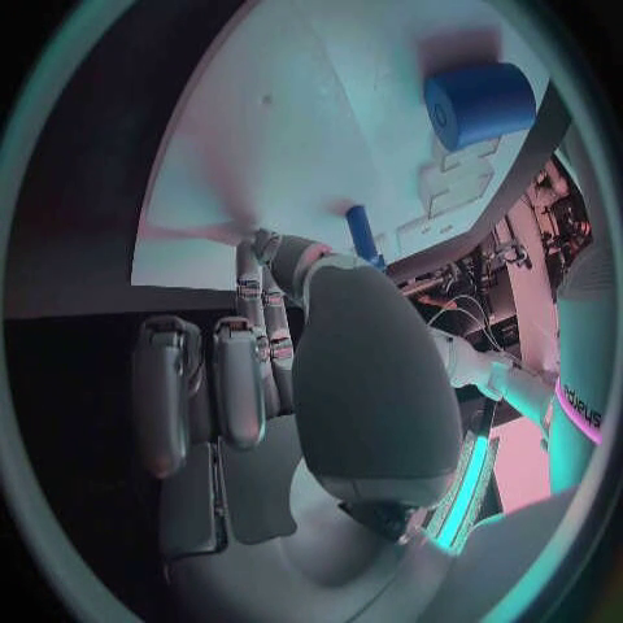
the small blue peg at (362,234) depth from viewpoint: 120 mm.
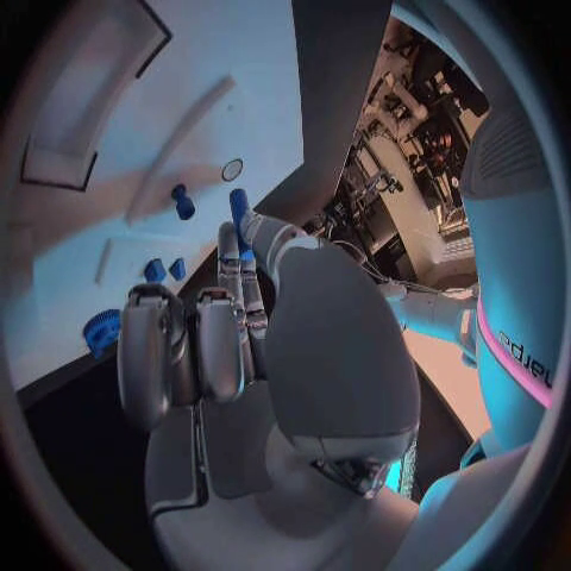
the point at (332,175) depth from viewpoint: 347 mm.
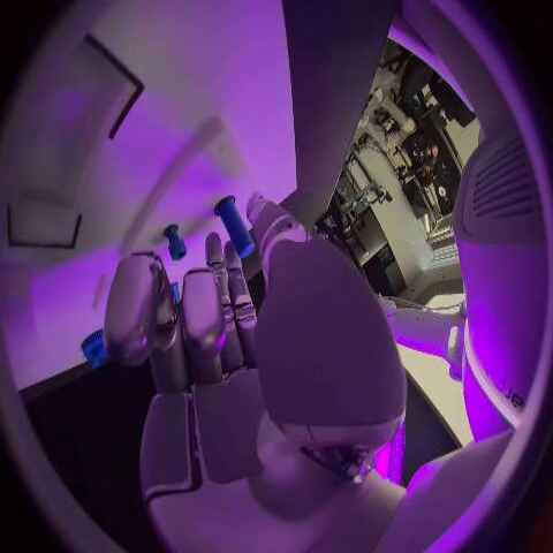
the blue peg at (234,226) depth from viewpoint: 118 mm.
